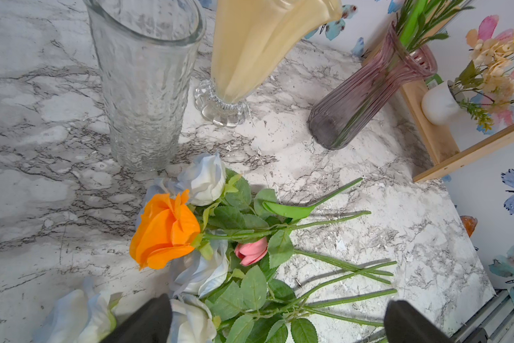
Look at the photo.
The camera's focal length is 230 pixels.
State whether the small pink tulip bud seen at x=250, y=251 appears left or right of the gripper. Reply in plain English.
To line up with the small pink tulip bud seen at x=250, y=251, the gripper must shift left.
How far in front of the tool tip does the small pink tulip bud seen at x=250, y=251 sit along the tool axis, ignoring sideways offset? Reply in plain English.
Depth-wise, along the approach, the small pink tulip bud seen at x=250, y=251 lies in front of the fingers by 132 mm.
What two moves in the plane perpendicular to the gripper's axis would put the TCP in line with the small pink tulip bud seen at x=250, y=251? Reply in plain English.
The alignment correction needed for the small pink tulip bud seen at x=250, y=251 in the end effector's frame is 29 mm left and 94 mm down.
